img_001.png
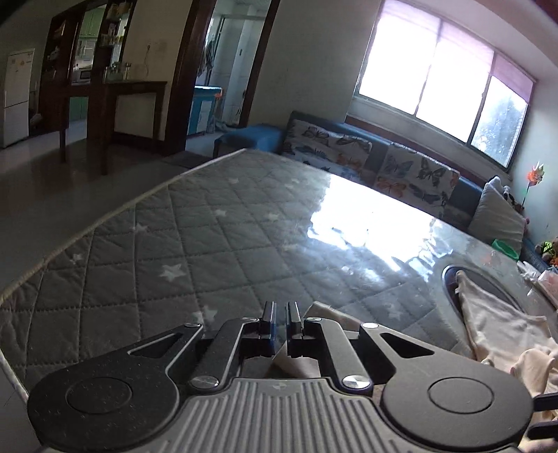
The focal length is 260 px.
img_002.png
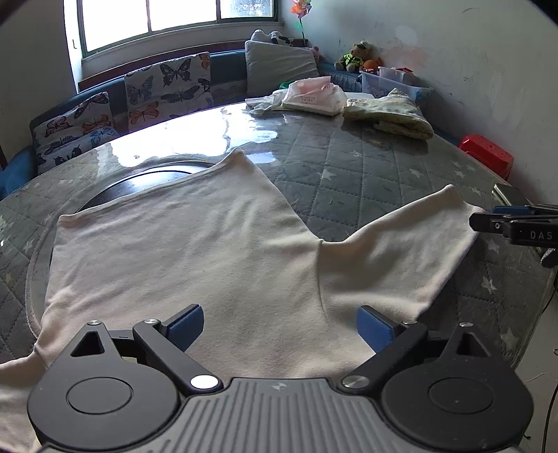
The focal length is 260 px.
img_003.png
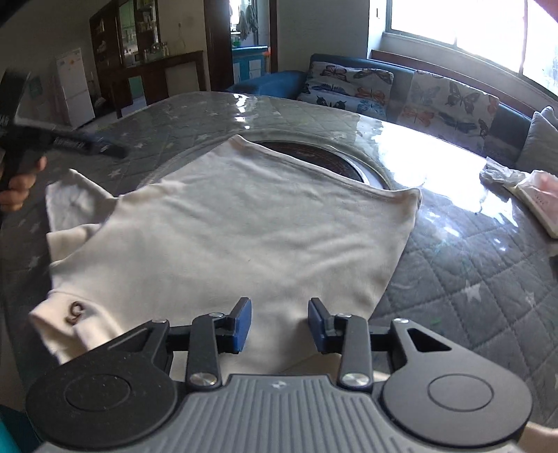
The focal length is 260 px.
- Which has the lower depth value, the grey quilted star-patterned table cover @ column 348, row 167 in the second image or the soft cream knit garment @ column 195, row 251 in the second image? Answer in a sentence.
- Between the grey quilted star-patterned table cover @ column 348, row 167 in the second image and the soft cream knit garment @ column 195, row 251 in the second image, the one that comes first in depth is the soft cream knit garment.
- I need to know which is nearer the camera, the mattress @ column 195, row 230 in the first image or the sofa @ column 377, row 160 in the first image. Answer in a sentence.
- Of the mattress @ column 195, row 230 in the first image and the sofa @ column 377, row 160 in the first image, the shallower in depth is the mattress.
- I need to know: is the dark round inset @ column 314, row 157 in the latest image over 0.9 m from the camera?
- no
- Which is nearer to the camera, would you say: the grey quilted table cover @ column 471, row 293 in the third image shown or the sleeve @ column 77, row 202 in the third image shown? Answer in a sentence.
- Of the grey quilted table cover @ column 471, row 293 in the third image shown and the sleeve @ column 77, row 202 in the third image shown, nearest the camera position is the grey quilted table cover.
